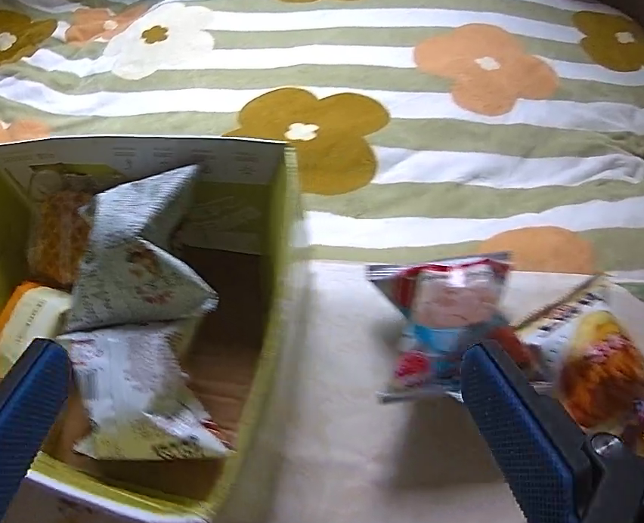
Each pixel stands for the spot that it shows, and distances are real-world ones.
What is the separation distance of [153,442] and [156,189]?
6.52 inches

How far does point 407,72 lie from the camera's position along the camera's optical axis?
0.772 meters

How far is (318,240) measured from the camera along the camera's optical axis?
1.973ft

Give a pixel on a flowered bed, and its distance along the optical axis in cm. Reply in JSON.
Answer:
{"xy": [413, 166], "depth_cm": 66.8}

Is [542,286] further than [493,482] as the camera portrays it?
Yes

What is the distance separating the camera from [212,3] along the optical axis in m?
0.946

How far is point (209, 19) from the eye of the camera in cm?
91.1

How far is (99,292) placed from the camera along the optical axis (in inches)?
10.89

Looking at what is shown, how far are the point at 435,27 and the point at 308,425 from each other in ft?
2.672

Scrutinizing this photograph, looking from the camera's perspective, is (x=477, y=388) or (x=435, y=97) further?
(x=435, y=97)

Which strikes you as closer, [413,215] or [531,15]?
[413,215]

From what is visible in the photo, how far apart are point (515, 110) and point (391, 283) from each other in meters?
0.546

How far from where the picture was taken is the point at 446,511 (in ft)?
0.895

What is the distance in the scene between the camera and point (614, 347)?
0.822ft

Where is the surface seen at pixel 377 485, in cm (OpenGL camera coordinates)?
(4.1, -15.1, -28.7)

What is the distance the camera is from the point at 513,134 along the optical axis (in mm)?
686

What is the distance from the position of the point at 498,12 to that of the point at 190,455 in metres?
0.991

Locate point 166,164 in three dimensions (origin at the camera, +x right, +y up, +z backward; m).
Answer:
(-0.115, 0.072, -0.326)
